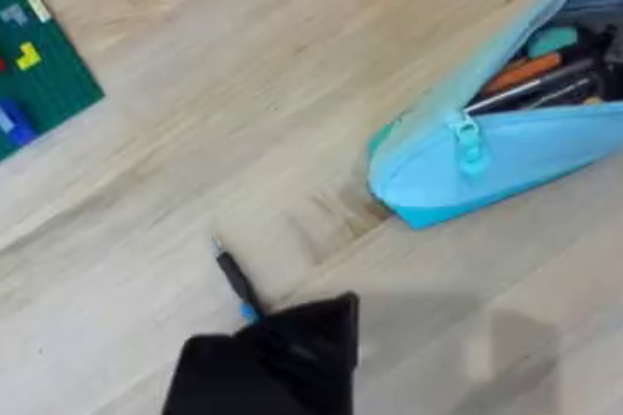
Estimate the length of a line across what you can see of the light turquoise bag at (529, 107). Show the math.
True span ≈ 10.1 cm
Endpoints: (487, 44), (571, 170)
Span in the image = √((571 - 487)² + (170 - 44)²) = 151 px
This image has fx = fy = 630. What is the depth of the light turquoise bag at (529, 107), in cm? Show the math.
Depth = focal length · true span / span in the image = 630 · 10.1 / 151 = 42.1 cm
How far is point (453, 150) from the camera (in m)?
0.391
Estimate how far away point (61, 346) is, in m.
0.449
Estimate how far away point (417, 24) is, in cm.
48.5
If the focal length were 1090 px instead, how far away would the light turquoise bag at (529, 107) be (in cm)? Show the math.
Depth = focal length · true span / span in the image = 1090 · 10.1 / 151 = 72.9 cm
